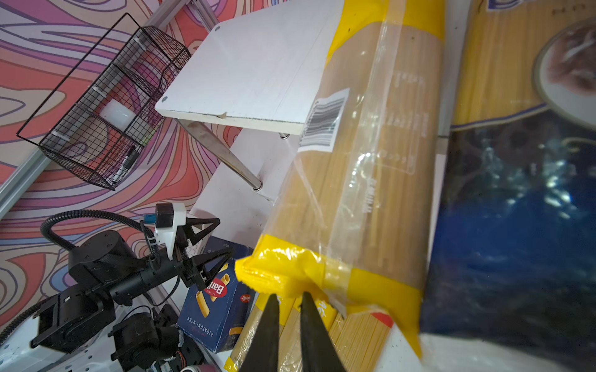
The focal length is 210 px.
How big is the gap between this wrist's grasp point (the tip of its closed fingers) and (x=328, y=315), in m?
0.36

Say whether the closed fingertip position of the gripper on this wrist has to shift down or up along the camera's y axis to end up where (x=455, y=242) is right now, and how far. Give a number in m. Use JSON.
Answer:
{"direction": "up", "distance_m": 0.030}

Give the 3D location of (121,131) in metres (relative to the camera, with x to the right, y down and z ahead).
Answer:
(-0.356, -0.109, 0.453)

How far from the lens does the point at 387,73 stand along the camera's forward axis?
0.358 feet

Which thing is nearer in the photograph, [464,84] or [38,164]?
[464,84]

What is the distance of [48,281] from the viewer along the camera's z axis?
0.55 m

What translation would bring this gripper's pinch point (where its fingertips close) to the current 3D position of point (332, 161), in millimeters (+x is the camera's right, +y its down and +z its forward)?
(24, -61, 7)

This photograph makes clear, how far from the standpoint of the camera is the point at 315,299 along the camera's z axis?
0.315 feet

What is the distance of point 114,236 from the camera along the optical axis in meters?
0.34

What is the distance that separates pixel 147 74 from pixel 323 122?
0.68 meters

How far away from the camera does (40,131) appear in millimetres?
473

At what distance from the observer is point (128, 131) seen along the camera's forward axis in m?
0.46

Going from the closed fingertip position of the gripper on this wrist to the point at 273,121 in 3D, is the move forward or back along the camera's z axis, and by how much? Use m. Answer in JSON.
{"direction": "forward", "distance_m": 0.096}

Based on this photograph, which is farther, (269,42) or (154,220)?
(154,220)

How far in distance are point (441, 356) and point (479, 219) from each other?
0.154 feet

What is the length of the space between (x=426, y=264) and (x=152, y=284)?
436 millimetres

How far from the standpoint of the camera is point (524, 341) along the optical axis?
60mm

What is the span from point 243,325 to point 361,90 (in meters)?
0.50

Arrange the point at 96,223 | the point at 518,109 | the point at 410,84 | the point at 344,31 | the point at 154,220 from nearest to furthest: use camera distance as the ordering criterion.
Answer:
the point at 518,109, the point at 410,84, the point at 344,31, the point at 154,220, the point at 96,223

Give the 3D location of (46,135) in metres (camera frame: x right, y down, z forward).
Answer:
(-0.552, -0.109, 0.479)

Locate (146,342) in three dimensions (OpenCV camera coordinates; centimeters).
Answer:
(-28.7, 30.4, 42.9)

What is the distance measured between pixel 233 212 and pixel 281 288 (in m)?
0.57

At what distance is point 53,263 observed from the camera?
1.810 ft

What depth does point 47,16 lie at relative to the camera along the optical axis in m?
0.44

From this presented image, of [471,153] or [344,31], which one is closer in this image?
[471,153]

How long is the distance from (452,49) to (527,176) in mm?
110

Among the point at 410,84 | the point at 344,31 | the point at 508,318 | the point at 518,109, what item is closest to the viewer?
the point at 508,318
